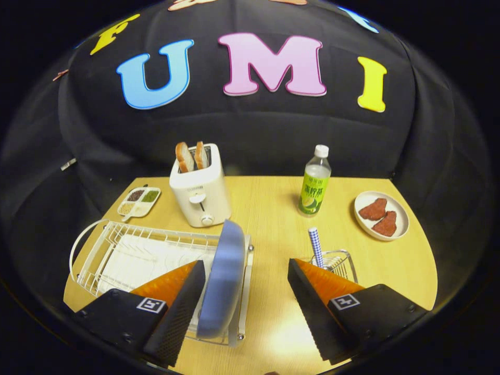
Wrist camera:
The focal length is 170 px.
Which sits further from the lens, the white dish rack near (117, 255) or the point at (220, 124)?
point at (220, 124)
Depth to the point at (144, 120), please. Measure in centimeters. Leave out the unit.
50.0
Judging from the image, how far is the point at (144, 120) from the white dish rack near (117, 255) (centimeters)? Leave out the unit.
53.2
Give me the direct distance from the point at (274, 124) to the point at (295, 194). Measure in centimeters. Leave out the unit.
27.3
